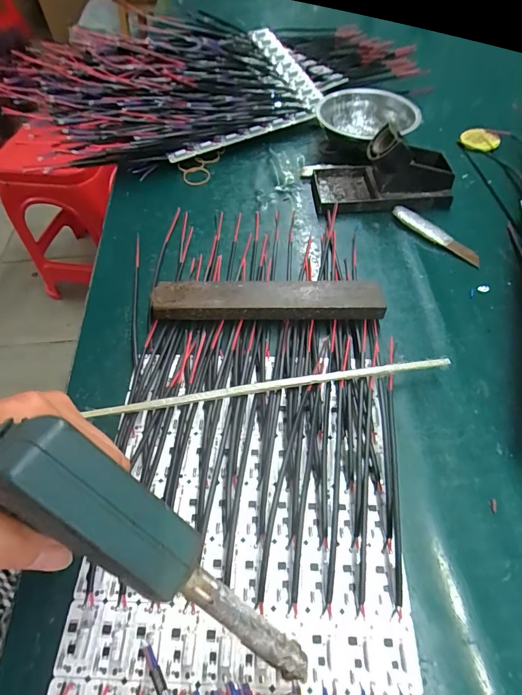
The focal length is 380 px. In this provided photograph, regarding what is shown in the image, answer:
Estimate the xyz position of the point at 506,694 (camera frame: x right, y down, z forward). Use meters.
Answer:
(0.130, 0.184, 0.200)

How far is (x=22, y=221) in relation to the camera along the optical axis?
1045 millimetres

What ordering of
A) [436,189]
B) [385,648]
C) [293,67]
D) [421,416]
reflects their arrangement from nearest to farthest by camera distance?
1. [385,648]
2. [421,416]
3. [436,189]
4. [293,67]

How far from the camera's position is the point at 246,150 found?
491mm

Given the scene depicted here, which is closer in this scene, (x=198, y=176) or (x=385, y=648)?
(x=385, y=648)

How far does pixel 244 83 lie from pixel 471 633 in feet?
2.052

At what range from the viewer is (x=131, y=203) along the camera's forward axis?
0.441 meters

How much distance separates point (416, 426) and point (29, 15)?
8.419 feet

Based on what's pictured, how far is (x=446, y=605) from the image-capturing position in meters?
0.223

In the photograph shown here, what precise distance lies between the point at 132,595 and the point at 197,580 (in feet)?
0.319

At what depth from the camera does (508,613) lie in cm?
22.0

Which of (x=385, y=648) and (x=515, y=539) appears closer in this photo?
(x=385, y=648)

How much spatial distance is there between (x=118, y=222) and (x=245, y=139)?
0.205 metres

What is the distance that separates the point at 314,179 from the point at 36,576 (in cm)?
45.0

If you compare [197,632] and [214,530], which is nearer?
[197,632]

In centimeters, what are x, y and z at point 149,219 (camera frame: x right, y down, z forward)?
(-12.6, -14.4, 42.7)

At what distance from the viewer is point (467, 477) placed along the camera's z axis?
26.3 cm

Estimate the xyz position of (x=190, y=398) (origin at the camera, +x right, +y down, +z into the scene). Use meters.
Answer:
(-0.052, 0.038, 0.279)

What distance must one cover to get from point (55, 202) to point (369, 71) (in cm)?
78.6

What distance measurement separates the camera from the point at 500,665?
20.7 centimetres

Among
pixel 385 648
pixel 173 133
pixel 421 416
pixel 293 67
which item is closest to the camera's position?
pixel 385 648

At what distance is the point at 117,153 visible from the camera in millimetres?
433

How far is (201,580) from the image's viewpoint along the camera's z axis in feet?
0.523
